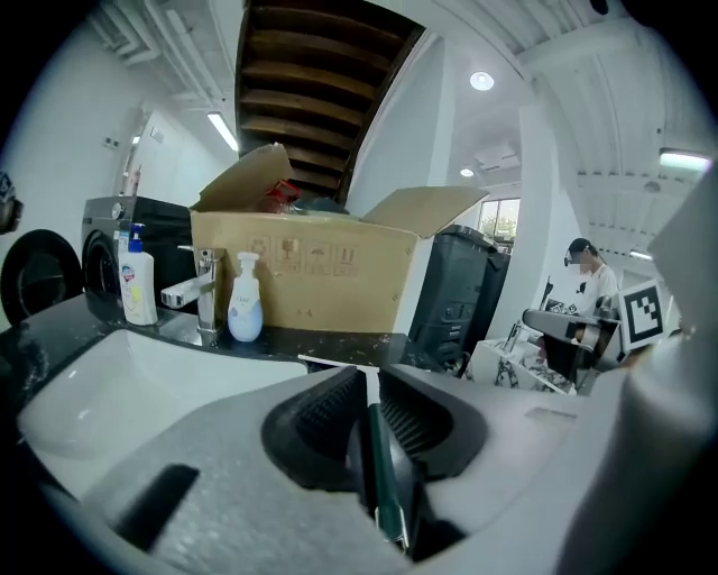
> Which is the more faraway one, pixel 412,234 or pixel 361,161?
The more distant is pixel 361,161.
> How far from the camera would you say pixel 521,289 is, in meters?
Maybe 0.87m.
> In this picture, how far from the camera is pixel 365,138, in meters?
Roughly 1.48m.
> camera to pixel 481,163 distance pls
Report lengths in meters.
Roughly 4.13m from the viewpoint.
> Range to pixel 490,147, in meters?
3.36m, roughly.
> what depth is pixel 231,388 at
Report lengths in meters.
I'd estimate 0.19m.
